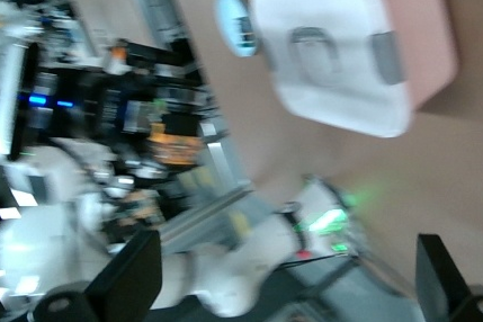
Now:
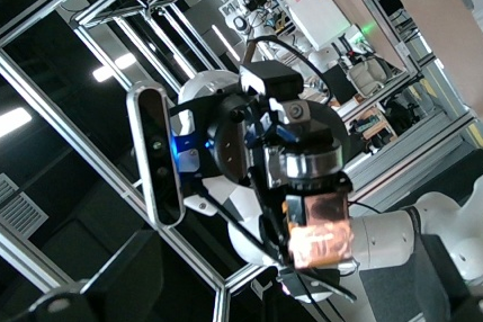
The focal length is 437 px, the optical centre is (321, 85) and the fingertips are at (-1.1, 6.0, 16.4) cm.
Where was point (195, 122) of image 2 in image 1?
[58, 85]
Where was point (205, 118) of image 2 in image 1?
[65, 85]
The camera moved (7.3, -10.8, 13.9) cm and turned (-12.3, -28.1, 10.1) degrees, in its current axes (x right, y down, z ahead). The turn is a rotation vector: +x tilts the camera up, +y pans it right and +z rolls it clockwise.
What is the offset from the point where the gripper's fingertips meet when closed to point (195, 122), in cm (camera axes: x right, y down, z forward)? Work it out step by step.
In image 1: (58, 85)
Lens distortion: small
Corrected for the turn = (58, 85) rotated by (12.3, 28.1, -10.1) degrees = (292, 18)
Shift in y = 18 − 122 = -104 px
Pixels from centre = 18 − 85 = -67 px
Depth = (focal length × move down − pixels from centre × move ahead) / shift = (437 × (-10.8) − (-67) × 13.9) / (-104) = (-4719.6 − (-931.3)) / (-104) = -3788.3 / (-104) = 36.4 cm
Right of the camera = (x − centre x) × depth / focal length = (195 − 321) × 36.4 / 437 = -10.5 cm
Down from the camera = (y − centre y) × depth / focal length = (122 − 85) × 36.4 / 437 = 3.1 cm
From the fingertips = (right, down, depth) − fingertips = (-10.5, 3.1, 36.4) − (-1.1, 6.0, 16.4) = (-9.4, -2.9, 20.0) cm
Would the fingertips close on that exact spot? no
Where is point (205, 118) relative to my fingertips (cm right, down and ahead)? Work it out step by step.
In image 1: (65, 85)
Lens distortion: small
Corrected for the turn = (65, 85) rotated by (12.3, 28.1, -10.1) degrees = (297, 17)
Shift in y = 17 − 118 = -101 px
Pixels from centre = 17 − 85 = -68 px
Depth = (focal length × move down − pixels from centre × move ahead) / shift = (437 × (-10.8) − (-68) × 13.9) / (-101) = (-4719.6 − (-945.2)) / (-101) = -3774.4 / (-101) = 37.4 cm
Right of the camera = (x − centre x) × depth / focal length = (205 − 321) × 37.4 / 437 = -9.9 cm
Down from the camera = (y − centre y) × depth / focal length = (118 − 85) × 37.4 / 437 = 2.8 cm
From the fingertips = (right, down, depth) − fingertips = (-9.9, 2.8, 37.4) − (-1.1, 6.0, 16.4) = (-8.8, -3.2, 21.0) cm
Would the fingertips close on that exact spot? no
